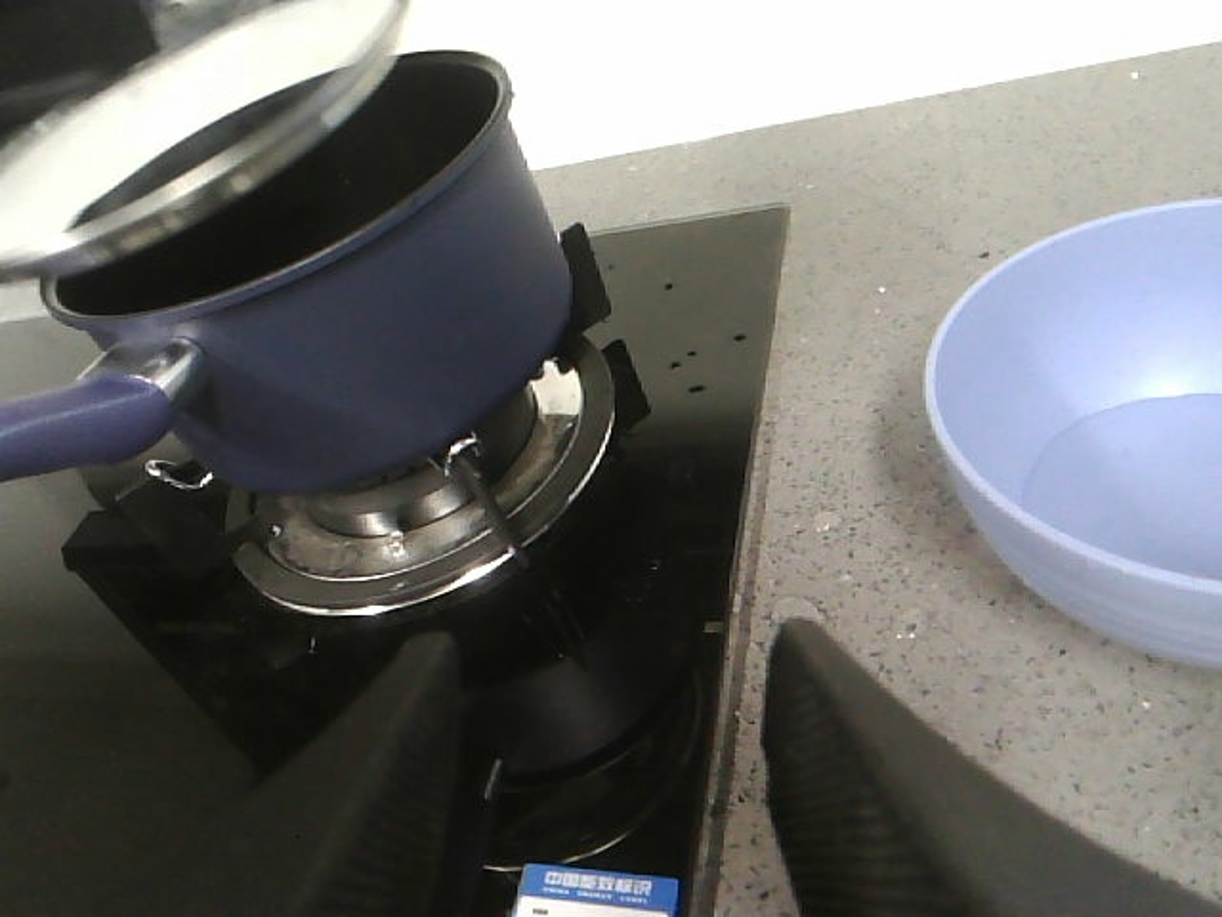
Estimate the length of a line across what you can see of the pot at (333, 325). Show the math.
Real span ≈ 16.7 cm
Edge pixels: (86, 463), (532, 183)
Span in pixels = √((532 - 86)² + (463 - 183)²) = 527 px
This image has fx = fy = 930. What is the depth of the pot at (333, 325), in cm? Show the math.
Distance from the camera = focal length · real span / span in pixels = 930 · 16.7 / 527 = 29.5 cm
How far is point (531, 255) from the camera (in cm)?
33.1
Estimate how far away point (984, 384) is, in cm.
30.8
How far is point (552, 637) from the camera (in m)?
0.326
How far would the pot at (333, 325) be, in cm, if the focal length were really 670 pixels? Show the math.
Distance from the camera = focal length · real span / span in pixels = 670 · 16.7 / 527 = 21.2 cm
